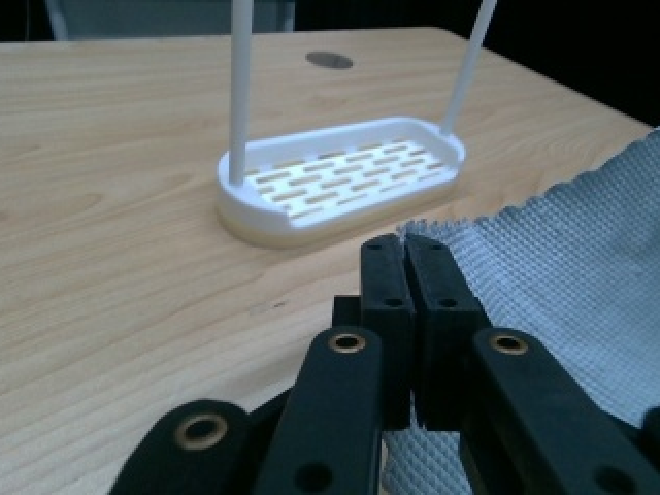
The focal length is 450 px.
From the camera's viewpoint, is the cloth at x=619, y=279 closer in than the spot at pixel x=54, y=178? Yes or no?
Yes
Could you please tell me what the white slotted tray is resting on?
The wooden table
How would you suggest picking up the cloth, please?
Pinch an edge and lift gently
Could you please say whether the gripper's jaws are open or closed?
Closed
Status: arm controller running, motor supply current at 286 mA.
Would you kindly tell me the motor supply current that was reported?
286 mA
